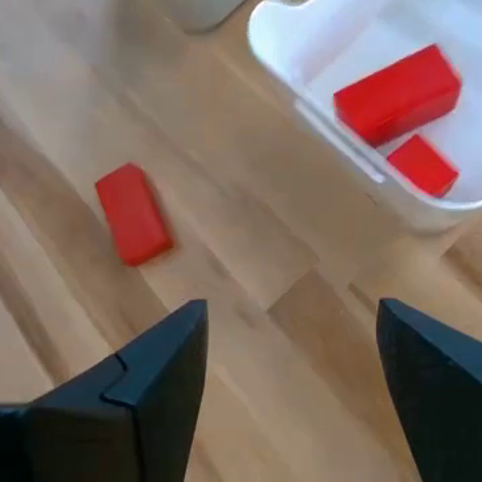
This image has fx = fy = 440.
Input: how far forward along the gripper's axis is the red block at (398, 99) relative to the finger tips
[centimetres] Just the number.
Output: 15.1
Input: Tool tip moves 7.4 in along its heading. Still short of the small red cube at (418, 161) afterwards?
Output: nope
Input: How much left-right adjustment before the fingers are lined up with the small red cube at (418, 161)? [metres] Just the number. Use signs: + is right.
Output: +0.074
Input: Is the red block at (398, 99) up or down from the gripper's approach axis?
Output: up
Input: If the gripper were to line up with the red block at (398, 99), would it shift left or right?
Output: right
